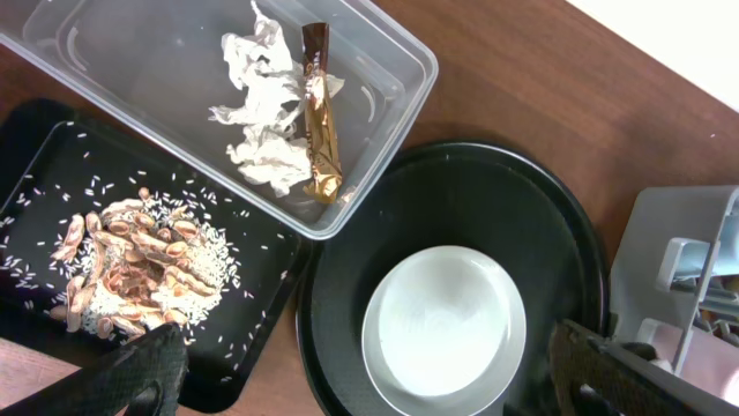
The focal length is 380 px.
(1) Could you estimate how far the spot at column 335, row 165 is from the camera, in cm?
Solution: Approx. 35.9cm.
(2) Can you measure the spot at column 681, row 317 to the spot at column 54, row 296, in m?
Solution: Approx. 0.596m.
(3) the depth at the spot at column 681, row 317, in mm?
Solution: Approx. 376mm.
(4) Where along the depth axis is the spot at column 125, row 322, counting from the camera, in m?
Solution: Approx. 0.335m.
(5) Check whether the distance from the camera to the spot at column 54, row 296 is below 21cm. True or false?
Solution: False.
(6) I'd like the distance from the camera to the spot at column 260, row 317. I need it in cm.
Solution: Approx. 36.8cm.
